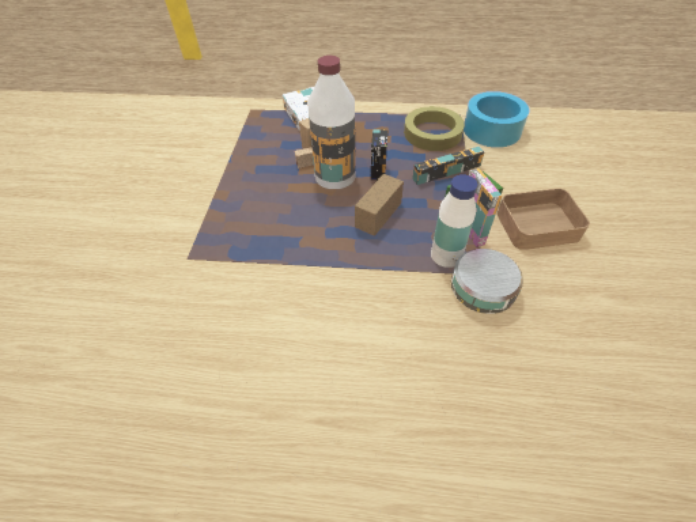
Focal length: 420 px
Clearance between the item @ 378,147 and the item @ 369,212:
3.6 centimetres
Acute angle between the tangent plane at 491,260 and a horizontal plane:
0 deg
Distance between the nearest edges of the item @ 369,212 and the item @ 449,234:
8.2 centimetres
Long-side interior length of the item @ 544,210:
9.9 centimetres
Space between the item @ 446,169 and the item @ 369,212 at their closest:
5.1 centimetres
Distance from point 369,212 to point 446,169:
18.3 centimetres
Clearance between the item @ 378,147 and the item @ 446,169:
4.5 centimetres
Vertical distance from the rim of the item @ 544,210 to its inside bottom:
2.9 centimetres
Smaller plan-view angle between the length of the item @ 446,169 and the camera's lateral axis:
22 deg
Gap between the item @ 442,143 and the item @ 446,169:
4.8 centimetres
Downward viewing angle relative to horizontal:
51 deg
